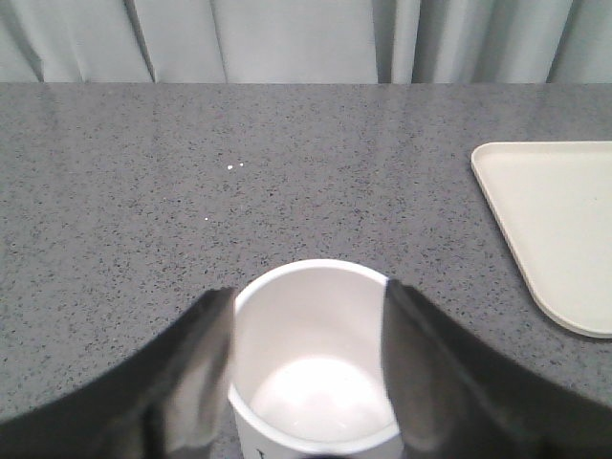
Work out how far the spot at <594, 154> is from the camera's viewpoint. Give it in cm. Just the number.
46.1
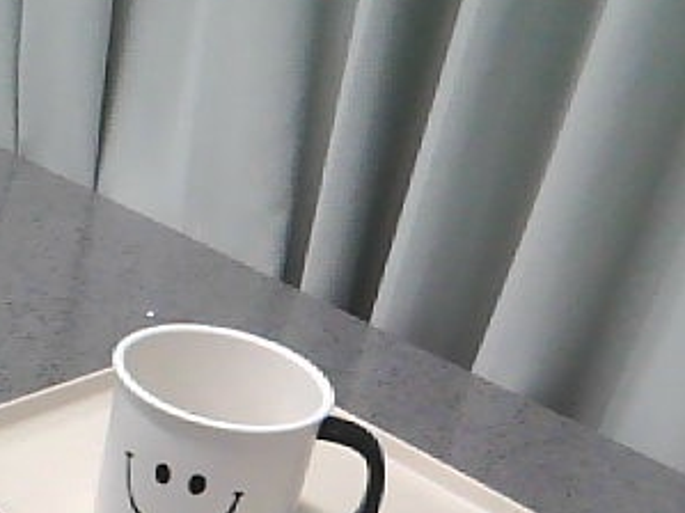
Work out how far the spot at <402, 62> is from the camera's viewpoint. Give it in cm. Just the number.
78.3
